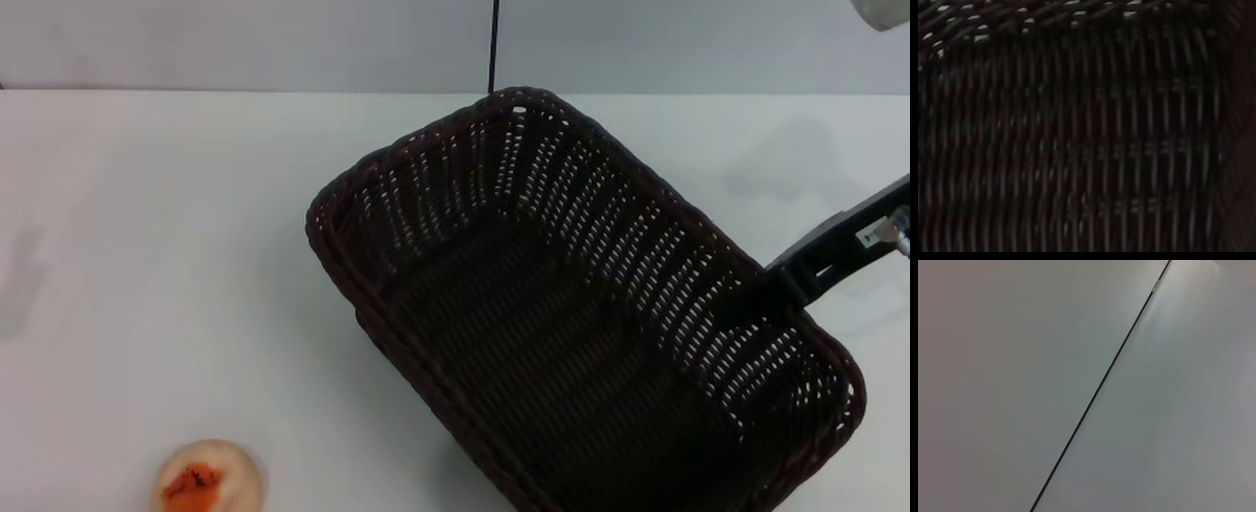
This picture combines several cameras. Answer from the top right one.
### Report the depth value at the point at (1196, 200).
about 28.8 centimeters

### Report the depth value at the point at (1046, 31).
about 34.0 centimeters

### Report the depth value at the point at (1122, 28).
about 32.7 centimeters

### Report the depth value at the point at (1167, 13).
about 31.9 centimeters

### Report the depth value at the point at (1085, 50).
about 33.0 centimeters

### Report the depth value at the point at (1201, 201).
about 28.7 centimeters

